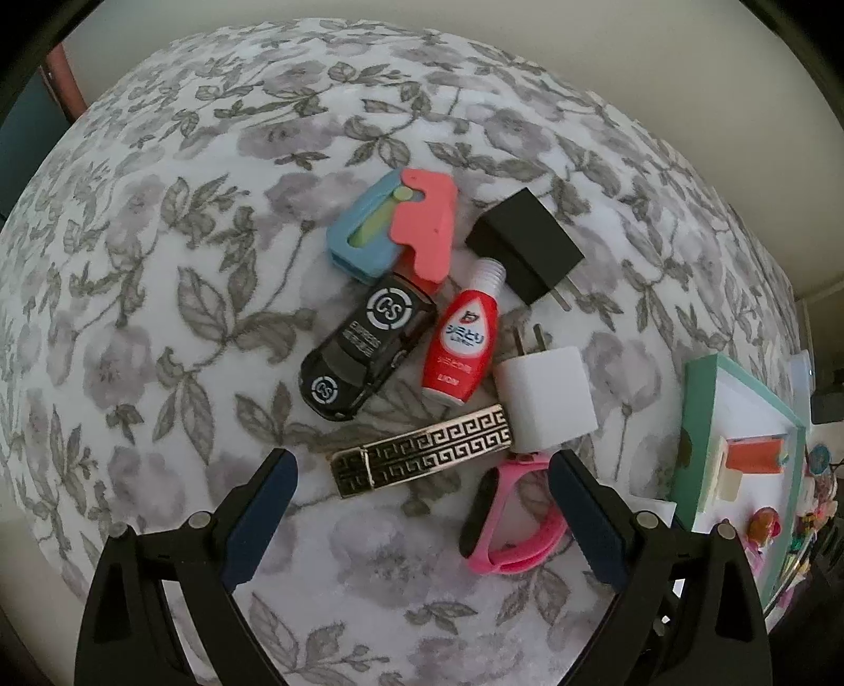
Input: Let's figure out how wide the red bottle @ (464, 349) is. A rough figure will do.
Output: 3 cm.
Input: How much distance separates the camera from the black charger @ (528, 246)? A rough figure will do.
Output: 14 cm.
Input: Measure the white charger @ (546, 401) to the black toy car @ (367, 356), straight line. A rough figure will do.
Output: 8 cm.
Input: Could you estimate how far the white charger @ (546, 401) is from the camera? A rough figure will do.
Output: 13 cm.
